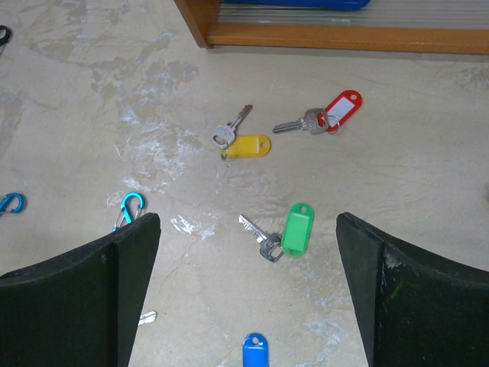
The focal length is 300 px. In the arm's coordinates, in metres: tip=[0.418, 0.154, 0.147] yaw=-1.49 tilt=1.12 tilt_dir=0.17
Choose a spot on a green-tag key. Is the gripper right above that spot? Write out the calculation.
Green-tag key: pixel (286, 232)
Going straight down, the gripper lands at: (274, 235)
Offset right in the picture: about 0.011 m
Offset up in the picture: about 0.002 m
Picture right, in the arm's axes = (cos(yaw), sin(yaw)) = (cos(-1.49), sin(-1.49)) = (0.081, -0.997)
Picture up, in the arm's axes = (-sin(yaw), cos(yaw)) = (0.997, 0.081)
Move = offset right * picture right + offset up * picture up = 0.011 * (0.081, -0.997) + 0.002 * (0.997, 0.081) = (0.003, -0.011) m
Target = tip + move = (0.418, 0.154) + (0.003, -0.011) = (0.421, 0.143) m
Distance to move = sqrt(0.003^2 + (-0.011)^2) = 0.011 m
Lined up (within 0.02 m)? 0.011 < 0.02, so yes
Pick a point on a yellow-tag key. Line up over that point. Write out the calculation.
Yellow-tag key: pixel (243, 143)
Going straight down, the gripper lands at: (274, 235)
Offset right in the picture: about -0.027 m
Offset up in the picture: about 0.088 m
Picture right, in the arm's axes = (cos(yaw), sin(yaw)) = (cos(-1.49), sin(-1.49)) = (0.081, -0.997)
Picture up, in the arm's axes = (-sin(yaw), cos(yaw)) = (0.997, 0.081)
Move = offset right * picture right + offset up * picture up = -0.027 * (0.081, -0.997) + 0.088 * (0.997, 0.081) = (0.086, 0.034) m
Target = tip + move = (0.418, 0.154) + (0.086, 0.034) = (0.504, 0.188) m
Distance to move = sqrt(0.086^2 + 0.034^2) = 0.092 m
Lined up to begin with (within 0.02 m)? 0.092 >= 0.02, so no
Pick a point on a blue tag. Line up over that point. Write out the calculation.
Blue tag: pixel (255, 350)
Going straight down, the gripper lands at: (274, 235)
Offset right in the picture: about -0.019 m
Offset up in the picture: about -0.099 m
Picture right, in the arm's axes = (cos(yaw), sin(yaw)) = (cos(-1.49), sin(-1.49)) = (0.081, -0.997)
Picture up, in the arm's axes = (-sin(yaw), cos(yaw)) = (0.997, 0.081)
Move = offset right * picture right + offset up * picture up = -0.019 * (0.081, -0.997) + (-0.099) * (0.997, 0.081) = (-0.100, 0.011) m
Target = tip + move = (0.418, 0.154) + (-0.100, 0.011) = (0.318, 0.165) m
Distance to move = sqrt((-0.100)^2 + 0.011^2) = 0.101 m
Lined up to begin with (within 0.02 m)? 0.101 >= 0.02, so no
